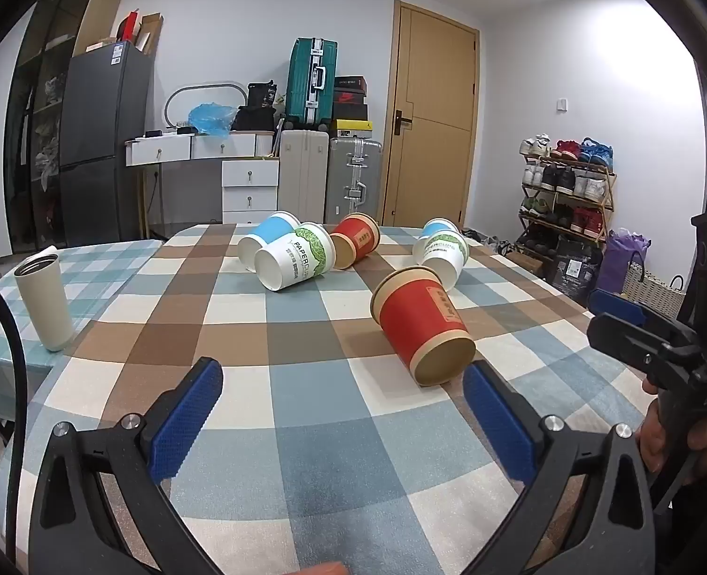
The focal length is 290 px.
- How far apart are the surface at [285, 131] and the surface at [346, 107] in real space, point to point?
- Best guess: 0.47 m.
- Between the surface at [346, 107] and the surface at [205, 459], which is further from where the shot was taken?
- The surface at [346, 107] is further.
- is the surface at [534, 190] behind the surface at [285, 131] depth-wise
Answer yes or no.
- Yes
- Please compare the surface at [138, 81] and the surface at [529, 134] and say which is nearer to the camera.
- Should be the surface at [138, 81].
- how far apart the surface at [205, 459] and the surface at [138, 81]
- approx 2.28 m
